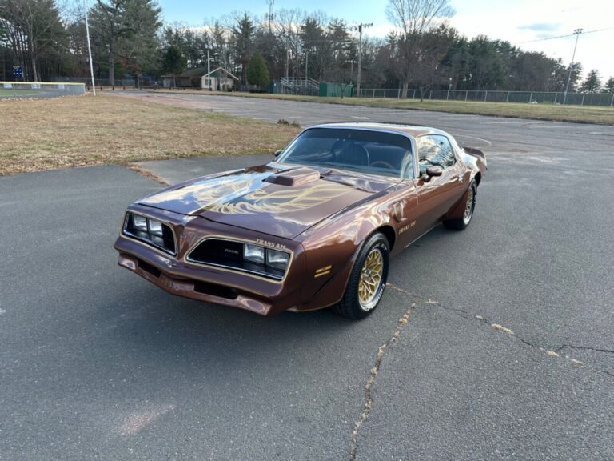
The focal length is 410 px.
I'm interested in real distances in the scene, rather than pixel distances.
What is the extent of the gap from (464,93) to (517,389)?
6805 cm

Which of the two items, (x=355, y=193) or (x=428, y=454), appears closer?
(x=428, y=454)

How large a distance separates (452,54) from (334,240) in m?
86.9

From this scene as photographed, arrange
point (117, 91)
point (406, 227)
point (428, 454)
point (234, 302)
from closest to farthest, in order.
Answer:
1. point (428, 454)
2. point (234, 302)
3. point (406, 227)
4. point (117, 91)

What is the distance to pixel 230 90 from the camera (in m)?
79.1

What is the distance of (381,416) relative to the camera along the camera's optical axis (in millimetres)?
2270

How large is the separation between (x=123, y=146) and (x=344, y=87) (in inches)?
2060

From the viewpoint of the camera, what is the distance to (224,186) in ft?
11.2

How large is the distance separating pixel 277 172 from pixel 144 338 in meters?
1.82

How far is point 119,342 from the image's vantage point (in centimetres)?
282

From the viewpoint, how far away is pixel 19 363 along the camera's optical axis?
2.56 metres

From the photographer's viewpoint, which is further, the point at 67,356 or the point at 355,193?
the point at 355,193

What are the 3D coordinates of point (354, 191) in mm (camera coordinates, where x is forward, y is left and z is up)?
(3338, -383, 312)

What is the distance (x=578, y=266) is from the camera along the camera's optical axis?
4.39 meters

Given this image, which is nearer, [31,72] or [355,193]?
[355,193]

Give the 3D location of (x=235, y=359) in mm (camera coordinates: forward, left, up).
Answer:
(2686, 464, -836)

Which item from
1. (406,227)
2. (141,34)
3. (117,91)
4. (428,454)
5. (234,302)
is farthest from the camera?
(141,34)

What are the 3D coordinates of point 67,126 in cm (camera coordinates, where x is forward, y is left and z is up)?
(1412, 816, 353)

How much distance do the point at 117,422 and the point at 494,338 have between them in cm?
252

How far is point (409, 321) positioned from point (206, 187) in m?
1.94

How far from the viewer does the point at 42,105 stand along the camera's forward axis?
2372 centimetres

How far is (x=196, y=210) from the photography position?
9.43ft

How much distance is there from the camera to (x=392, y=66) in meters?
52.8
